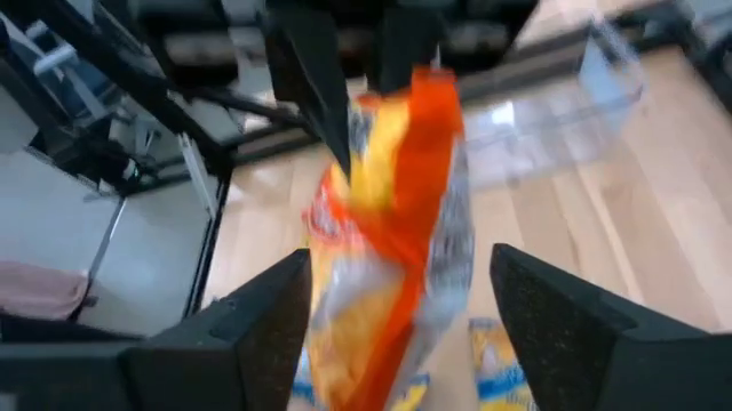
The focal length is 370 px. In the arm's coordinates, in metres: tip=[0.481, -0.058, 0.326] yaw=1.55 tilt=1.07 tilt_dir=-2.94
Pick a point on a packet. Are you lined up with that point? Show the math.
Packet: at (389, 228)
Spot straight below the gripper: (401, 267)
Offset right in the picture ~ 0.002 m
Offset up in the picture ~ 0.004 m
Picture right, in the arm's axes = (cos(yaw), sin(yaw)) = (cos(1.55), sin(1.55)) = (0.021, 1.000)
Picture up, in the arm's axes = (-sin(yaw), cos(yaw)) = (-1.000, 0.021)
Move = offset right * picture right + offset up * picture up = 0.002 * (0.021, 1.000) + 0.004 * (-1.000, 0.021) = (-0.004, 0.002) m
New position = tip + move = (0.481, -0.058) + (-0.004, 0.002) = (0.477, -0.056) m
Length of the move = sqrt((-0.004)**2 + 0.002**2) = 0.004 m
Lined up (within 0.02 m)? 0.004 < 0.02, so yes
